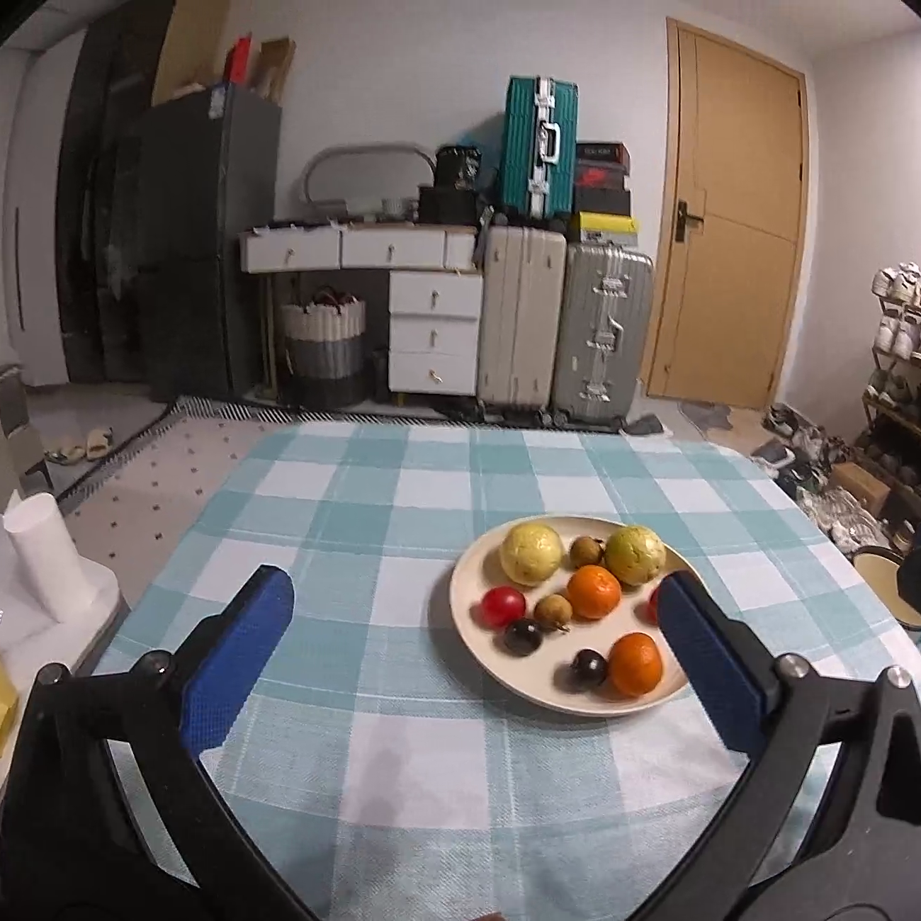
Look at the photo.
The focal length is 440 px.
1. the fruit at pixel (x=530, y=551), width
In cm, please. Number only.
6.1
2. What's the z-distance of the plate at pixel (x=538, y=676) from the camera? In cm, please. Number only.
31.5
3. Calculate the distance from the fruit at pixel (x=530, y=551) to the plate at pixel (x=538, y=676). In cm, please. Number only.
11.6
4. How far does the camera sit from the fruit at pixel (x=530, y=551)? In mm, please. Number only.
388
